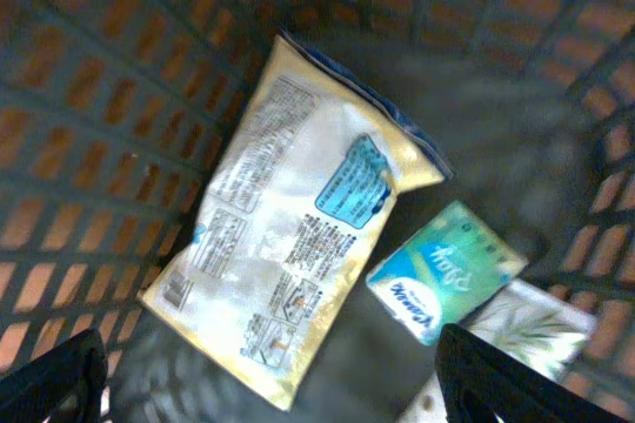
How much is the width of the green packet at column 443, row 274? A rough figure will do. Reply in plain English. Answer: The green packet at column 443, row 274: about 53mm.
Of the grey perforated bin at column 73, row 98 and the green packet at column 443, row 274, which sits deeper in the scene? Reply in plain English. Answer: the green packet
